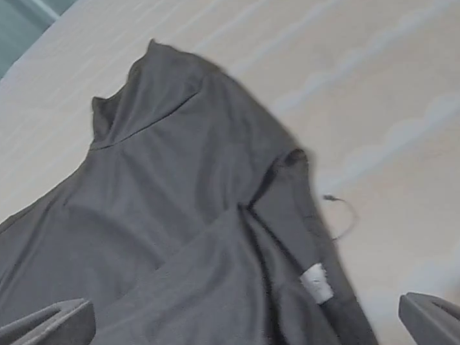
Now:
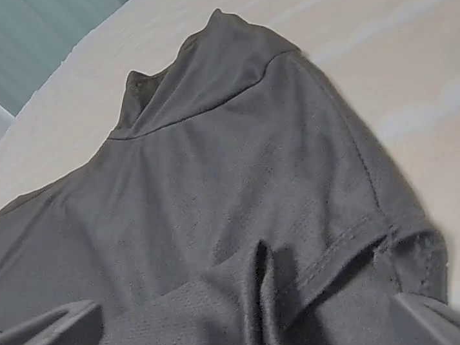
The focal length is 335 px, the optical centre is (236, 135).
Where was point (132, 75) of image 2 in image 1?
[95, 100]
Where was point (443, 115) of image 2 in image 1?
[304, 96]
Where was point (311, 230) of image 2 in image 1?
[244, 166]
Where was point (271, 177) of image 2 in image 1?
[218, 146]
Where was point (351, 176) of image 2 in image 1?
[260, 135]
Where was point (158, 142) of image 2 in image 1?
[135, 143]
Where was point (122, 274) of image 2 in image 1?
[137, 228]
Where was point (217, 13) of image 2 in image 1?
[153, 43]
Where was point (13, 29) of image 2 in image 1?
out of view
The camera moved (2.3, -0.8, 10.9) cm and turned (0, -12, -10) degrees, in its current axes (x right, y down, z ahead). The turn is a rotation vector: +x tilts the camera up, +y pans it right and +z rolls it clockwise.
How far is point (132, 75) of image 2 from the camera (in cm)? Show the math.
In image 1: (95, 100)
Lens distortion: too large to triangulate
Estimated depth ≈ 32.2 cm
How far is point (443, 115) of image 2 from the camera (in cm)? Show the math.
In image 1: (304, 96)
Lens distortion: too large to triangulate
Estimated depth ≈ 11.8 cm
